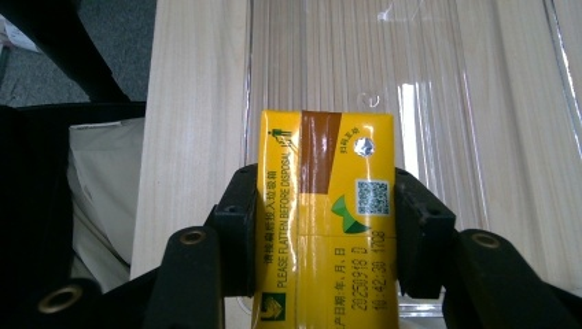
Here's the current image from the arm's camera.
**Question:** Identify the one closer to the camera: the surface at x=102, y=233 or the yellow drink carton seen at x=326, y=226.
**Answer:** The yellow drink carton seen at x=326, y=226 is the nearer one.

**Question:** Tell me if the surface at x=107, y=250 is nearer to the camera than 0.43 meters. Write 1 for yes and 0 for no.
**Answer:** 1

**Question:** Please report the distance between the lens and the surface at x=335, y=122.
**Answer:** The camera is 74 millimeters from the surface at x=335, y=122.

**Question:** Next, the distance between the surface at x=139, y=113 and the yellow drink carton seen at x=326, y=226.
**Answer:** About 411 millimeters, straight-line.

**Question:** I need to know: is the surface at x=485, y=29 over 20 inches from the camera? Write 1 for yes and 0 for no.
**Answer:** 0

